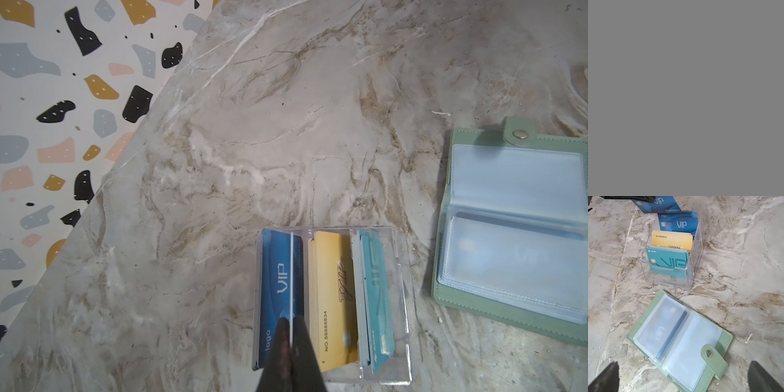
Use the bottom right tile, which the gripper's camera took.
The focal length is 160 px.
Question: What depth would a depth sensor at the camera report for the teal card near (668, 264)? Roughly is fine. Use a full sentence.
Answer: Measured from the camera, the teal card near (668, 264) is 32 centimetres away.

Question: I want the one farther from the camera, the sleeved blue card near (663, 332) or the gold card near (671, 241). Use a full sentence.
Answer: Between the sleeved blue card near (663, 332) and the gold card near (671, 241), the object deeper in the scene is the gold card.

